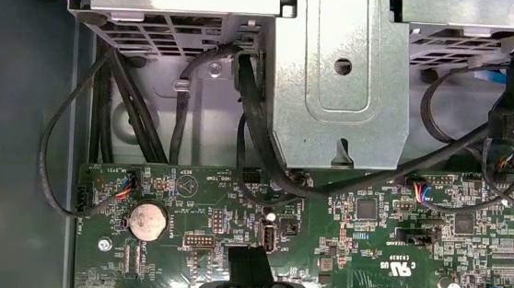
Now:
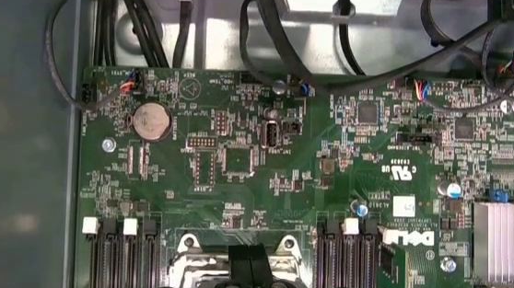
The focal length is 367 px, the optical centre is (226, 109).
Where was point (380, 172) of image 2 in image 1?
[379, 268]
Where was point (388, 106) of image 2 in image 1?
[387, 201]
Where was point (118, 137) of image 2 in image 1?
[114, 236]
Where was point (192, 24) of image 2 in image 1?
[190, 112]
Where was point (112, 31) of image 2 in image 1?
[108, 121]
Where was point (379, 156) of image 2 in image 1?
[378, 252]
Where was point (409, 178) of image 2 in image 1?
[408, 274]
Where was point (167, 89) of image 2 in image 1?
[163, 187]
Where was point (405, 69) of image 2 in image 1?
[405, 168]
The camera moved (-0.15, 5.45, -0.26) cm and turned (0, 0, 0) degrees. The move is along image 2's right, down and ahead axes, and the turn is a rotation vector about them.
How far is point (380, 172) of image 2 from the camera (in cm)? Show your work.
In image 1: (379, 268)
Lens distortion: small
Corrected for the turn = (379, 268) rotated by (0, 0, 0) degrees = (379, 268)
Disparity in y = 268 − 172 = 96 px
Pixels from centre = 268 − 109 = 159 px
Depth = (focal length × move down − pixels from centre × move ahead) ÷ disparity = (367 × 5.45 − 159 × (-0.26)) ÷ 96 = (2000.15 − (-41.34)) ÷ 96 = 2041.49 ÷ 96 = 21.3 cm
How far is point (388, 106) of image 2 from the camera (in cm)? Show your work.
In image 1: (387, 201)
Lens distortion: small
Corrected for the turn = (387, 201) rotated by (0, 0, 0) degrees = (387, 201)
Disparity in y = 201 − 106 = 95 px
Pixels from centre = 201 − 109 = 92 px
Depth = (focal length × move down − pixels from centre × move ahead) ÷ disparity = (367 × 5.45 − 92 × (-0.26)) ÷ 95 = (2000.15 − (-23.92)) ÷ 95 = 2024.07 ÷ 95 = 21.3 cm
